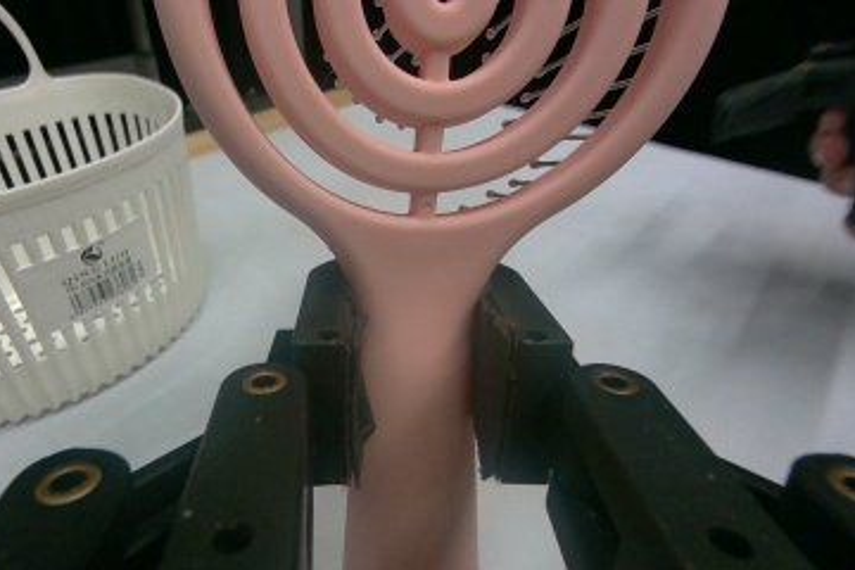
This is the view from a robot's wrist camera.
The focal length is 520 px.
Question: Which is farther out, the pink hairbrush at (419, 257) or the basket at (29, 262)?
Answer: basket

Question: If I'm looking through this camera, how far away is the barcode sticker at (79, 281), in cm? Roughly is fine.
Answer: 19

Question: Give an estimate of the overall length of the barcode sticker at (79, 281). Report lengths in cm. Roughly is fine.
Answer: 5

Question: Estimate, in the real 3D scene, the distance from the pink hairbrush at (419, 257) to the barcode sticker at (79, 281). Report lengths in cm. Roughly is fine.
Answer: 16

